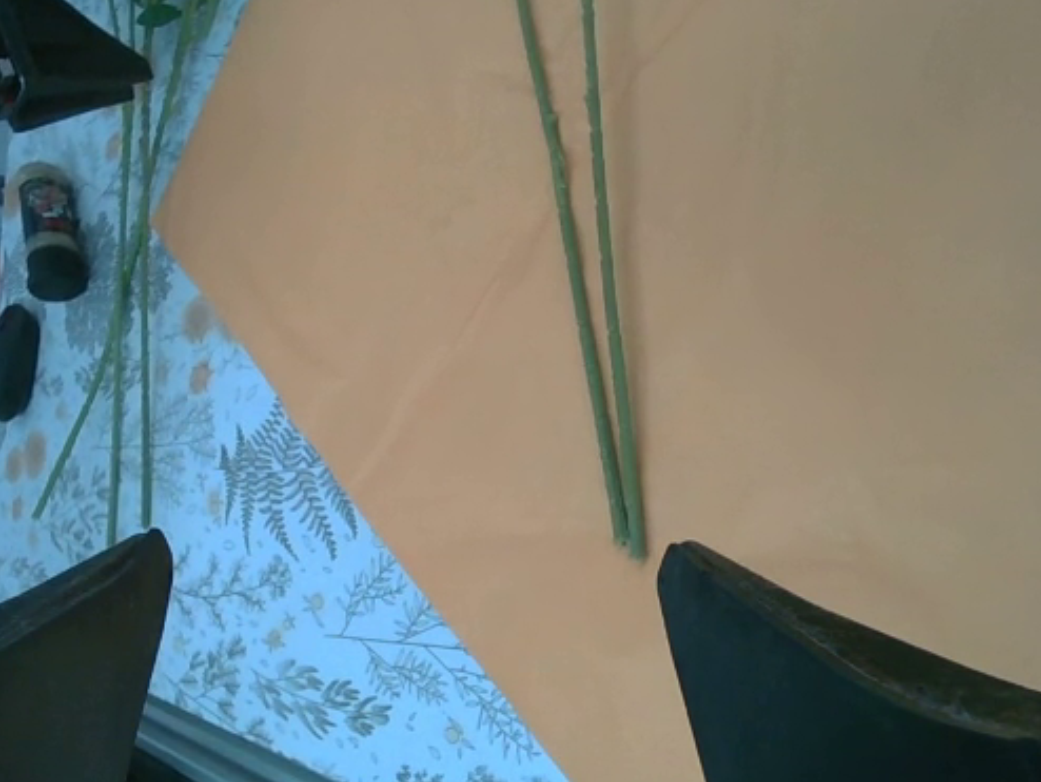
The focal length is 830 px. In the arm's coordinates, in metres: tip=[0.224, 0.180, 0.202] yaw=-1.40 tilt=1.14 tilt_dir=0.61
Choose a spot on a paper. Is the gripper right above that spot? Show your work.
Paper: pixel (850, 131)
Where the gripper would land: (780, 546)
Gap right in the image ≈ 0.029 m
Gap up in the image ≈ 0.141 m
Image right, in the arm's axes = (cos(yaw), sin(yaw)) = (cos(-1.40), sin(-1.40)) = (0.170, -0.985)
Image up, in the arm's axes = (-sin(yaw), cos(yaw)) = (0.985, 0.170)
Move = gap right × image right + gap up × image up = 0.029 × (0.170, -0.985) + 0.141 × (0.985, 0.170) = (0.144, -0.005) m
Goal = tip + move = (0.224, 0.180) + (0.144, -0.005) = (0.368, 0.175) m
Distance to move = √(0.144² + (-0.005)²) = 0.144 m
Lined up (within 0.02 m)? 0.144 ≥ 0.02, so no
